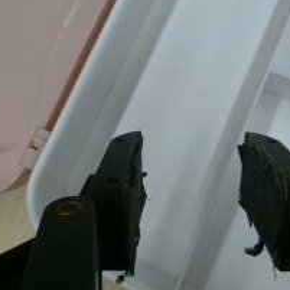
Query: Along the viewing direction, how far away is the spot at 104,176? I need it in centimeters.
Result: about 8.1 centimeters
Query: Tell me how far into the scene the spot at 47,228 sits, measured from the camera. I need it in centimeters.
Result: about 6.7 centimeters
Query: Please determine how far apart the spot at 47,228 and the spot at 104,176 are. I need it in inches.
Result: about 0.8 inches
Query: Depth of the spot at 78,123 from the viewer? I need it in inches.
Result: about 6.7 inches
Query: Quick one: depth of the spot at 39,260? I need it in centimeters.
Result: about 5.8 centimeters
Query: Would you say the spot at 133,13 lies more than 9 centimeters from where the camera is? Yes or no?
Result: yes
